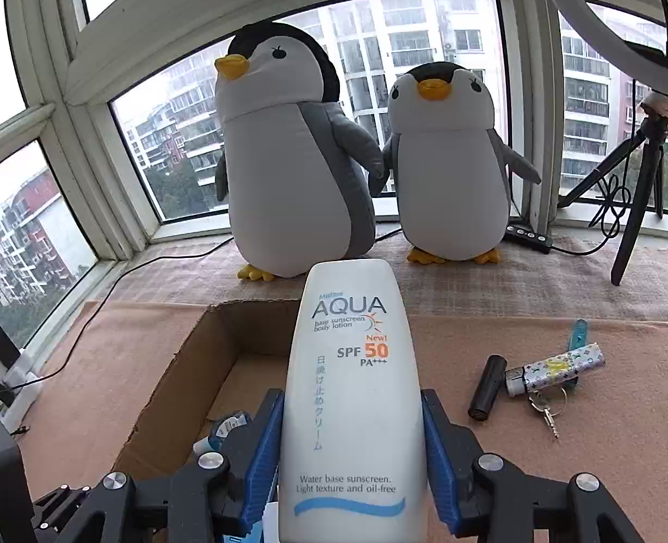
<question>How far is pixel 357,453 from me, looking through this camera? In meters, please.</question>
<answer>0.082 m</answer>
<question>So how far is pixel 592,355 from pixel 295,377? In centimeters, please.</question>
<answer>22.3 cm</answer>
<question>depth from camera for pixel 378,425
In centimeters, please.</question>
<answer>8.7 cm</answer>
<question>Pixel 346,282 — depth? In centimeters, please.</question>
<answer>12.5 cm</answer>
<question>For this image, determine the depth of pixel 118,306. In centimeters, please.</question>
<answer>46.4 cm</answer>
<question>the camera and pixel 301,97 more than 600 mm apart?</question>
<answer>no</answer>
